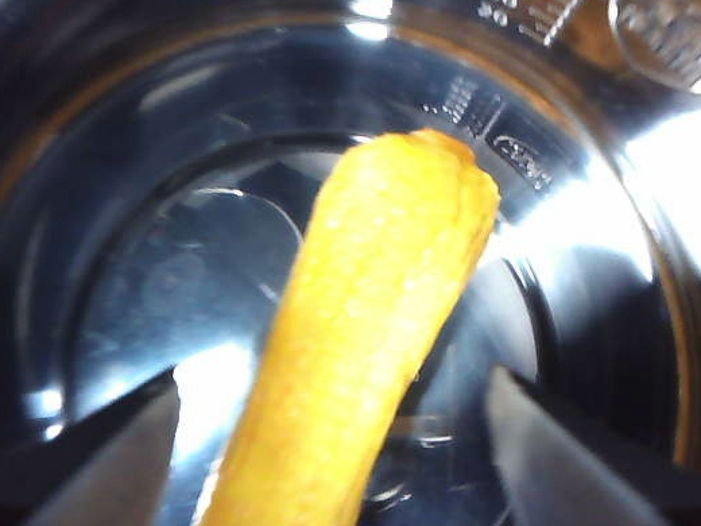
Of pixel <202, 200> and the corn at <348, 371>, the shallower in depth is the corn at <348, 371>.
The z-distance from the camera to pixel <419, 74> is 6 inches.
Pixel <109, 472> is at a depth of 4 inches.
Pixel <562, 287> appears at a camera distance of 6 inches.
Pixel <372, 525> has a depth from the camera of 6 inches.
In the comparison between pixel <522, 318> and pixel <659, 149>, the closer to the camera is pixel <659, 149>.
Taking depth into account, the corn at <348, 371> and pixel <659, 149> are 3 inches apart.
